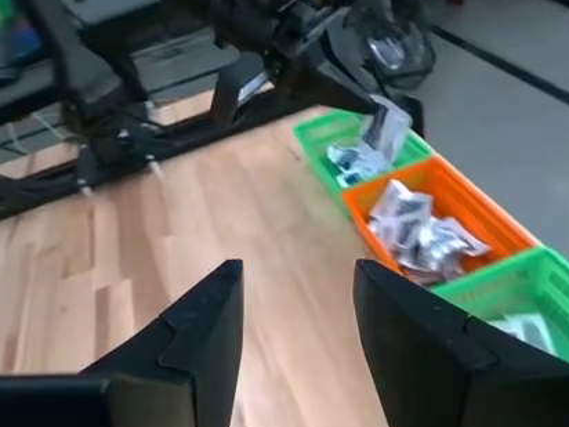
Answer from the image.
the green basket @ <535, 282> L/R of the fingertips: right
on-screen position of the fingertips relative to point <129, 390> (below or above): above
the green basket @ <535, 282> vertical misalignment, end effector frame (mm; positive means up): -139
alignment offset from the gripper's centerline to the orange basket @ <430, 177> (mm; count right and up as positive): (168, -91)
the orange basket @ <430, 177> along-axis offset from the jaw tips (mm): 361
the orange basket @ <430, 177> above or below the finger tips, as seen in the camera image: above
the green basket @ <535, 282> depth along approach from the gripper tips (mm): 225
